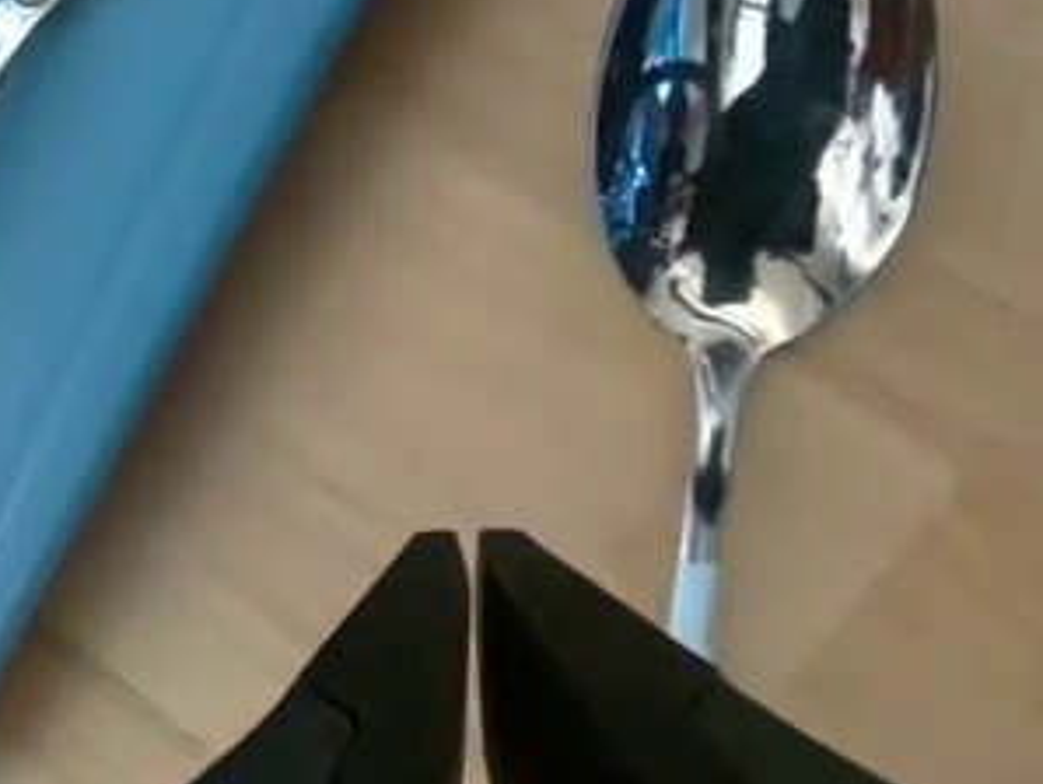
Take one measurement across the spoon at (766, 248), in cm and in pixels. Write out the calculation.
Actual size ≈ 3.1 cm
Opposite edges: (601, 223), (881, 267)
Size in pixels = √((881 - 601)² + (267 - 223)²) = 283 px
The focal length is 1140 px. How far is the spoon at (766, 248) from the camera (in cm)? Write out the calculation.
Depth = focal length × actual size / size in pixels = 1140 × 3.1 / 283 = 12.5 cm
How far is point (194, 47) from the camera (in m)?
0.149
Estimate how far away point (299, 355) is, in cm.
15.6
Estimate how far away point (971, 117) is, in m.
0.124
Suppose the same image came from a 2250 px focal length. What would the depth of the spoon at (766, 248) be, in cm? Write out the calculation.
Depth = focal length × actual size / size in pixels = 2250 × 3.1 / 283 = 24.6 cm
